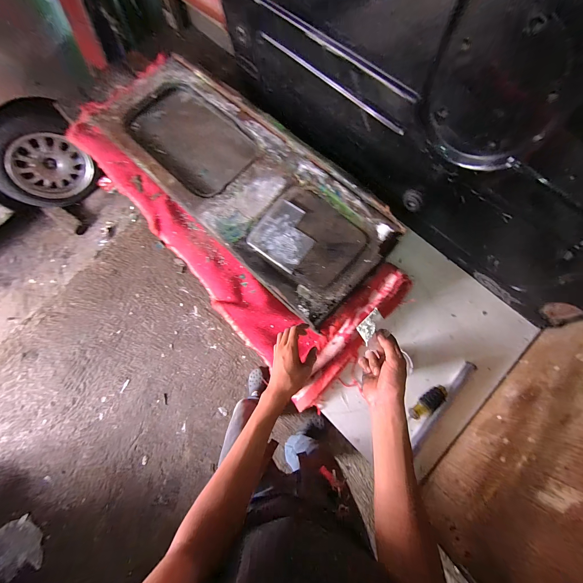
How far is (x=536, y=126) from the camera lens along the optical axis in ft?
1.303

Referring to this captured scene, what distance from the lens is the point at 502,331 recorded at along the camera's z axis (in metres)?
0.685

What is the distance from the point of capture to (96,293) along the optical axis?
1.480 metres

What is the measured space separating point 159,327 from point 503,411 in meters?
1.471

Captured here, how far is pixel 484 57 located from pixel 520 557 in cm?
72.3

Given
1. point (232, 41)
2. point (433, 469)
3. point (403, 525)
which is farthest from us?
point (232, 41)

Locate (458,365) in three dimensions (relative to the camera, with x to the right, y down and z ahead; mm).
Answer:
(436, 192, 668)

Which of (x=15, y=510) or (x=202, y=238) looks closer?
(x=202, y=238)

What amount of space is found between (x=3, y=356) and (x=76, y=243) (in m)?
0.748

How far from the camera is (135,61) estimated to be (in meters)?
1.090

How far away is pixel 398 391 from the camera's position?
40.5 cm

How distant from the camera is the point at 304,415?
3.967 ft

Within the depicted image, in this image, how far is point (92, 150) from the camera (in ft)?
2.987

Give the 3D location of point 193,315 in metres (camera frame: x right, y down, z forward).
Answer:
(-0.542, 0.134, 1.409)

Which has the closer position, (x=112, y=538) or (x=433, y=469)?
(x=433, y=469)

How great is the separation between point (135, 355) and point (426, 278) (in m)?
1.433

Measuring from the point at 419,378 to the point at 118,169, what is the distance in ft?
3.755

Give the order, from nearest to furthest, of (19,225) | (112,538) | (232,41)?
(232,41)
(112,538)
(19,225)

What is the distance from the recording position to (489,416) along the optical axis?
591 millimetres

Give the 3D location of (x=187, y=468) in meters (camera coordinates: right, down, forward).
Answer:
(-0.504, 0.857, 1.237)

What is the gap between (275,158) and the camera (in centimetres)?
75.5

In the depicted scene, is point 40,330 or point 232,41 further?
point 40,330

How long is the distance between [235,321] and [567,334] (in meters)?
0.810
